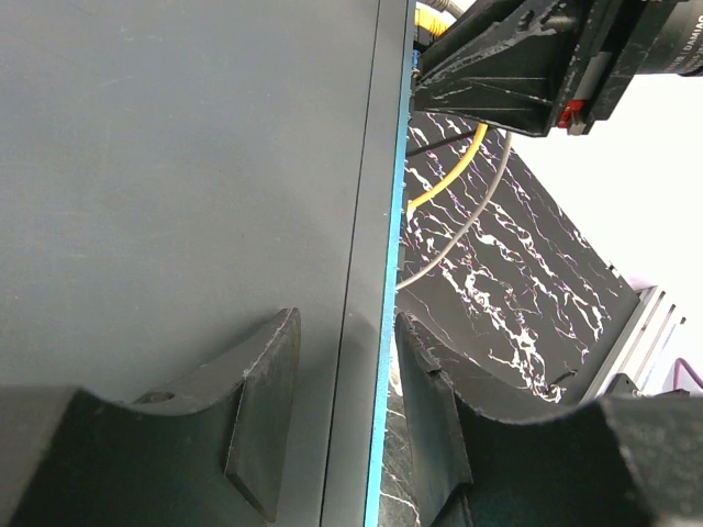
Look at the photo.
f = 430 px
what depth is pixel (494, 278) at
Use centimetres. 61.9 cm
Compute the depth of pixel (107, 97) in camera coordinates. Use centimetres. 15.2 cm
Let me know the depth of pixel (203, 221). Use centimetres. 15.4 cm
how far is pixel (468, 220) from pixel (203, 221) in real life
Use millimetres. 529 mm
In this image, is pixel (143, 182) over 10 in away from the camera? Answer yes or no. no
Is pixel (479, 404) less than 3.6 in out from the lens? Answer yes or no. yes
